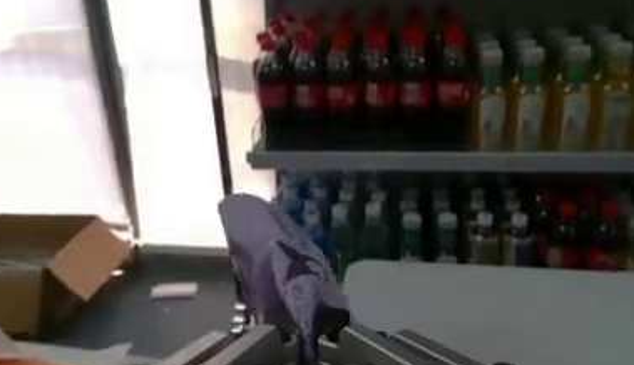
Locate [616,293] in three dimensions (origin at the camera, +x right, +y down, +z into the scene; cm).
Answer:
(29.4, 11.0, 56.9)

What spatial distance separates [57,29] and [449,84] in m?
1.408

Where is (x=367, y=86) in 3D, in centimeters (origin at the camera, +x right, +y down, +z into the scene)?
(9.6, -18.8, 109.8)

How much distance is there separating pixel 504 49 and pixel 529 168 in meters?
0.256

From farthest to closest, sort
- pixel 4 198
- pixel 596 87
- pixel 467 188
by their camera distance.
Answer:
pixel 4 198 → pixel 467 188 → pixel 596 87

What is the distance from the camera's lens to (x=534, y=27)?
1.228 m

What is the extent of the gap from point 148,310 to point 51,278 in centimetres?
33.3

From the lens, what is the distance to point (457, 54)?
1.062m

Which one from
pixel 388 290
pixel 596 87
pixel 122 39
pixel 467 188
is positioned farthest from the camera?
pixel 122 39

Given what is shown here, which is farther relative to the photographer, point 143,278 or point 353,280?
point 143,278

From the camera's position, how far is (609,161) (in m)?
1.066

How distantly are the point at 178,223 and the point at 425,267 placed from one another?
5.176ft

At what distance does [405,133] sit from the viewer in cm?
113.4

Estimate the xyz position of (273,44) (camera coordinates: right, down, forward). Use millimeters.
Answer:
(-93, -286, 1145)

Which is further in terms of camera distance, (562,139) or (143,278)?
(143,278)

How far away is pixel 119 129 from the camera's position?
1908mm

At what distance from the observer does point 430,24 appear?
47.84 inches

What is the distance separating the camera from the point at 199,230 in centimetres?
206.1

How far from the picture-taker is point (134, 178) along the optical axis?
200.3 cm

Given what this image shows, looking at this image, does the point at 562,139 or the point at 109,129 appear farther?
the point at 109,129

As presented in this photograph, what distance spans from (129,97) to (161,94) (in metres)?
0.121

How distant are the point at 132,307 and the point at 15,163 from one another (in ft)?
2.537

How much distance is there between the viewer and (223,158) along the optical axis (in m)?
1.091
